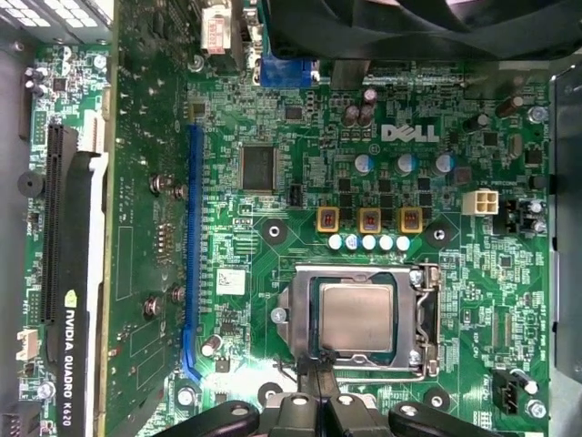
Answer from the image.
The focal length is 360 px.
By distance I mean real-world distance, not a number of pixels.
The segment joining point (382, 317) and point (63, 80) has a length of 19 centimeters.
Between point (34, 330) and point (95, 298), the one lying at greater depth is point (34, 330).
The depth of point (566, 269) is 16 centimeters.
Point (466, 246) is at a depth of 16 centimeters.
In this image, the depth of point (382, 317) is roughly 16 centimeters.
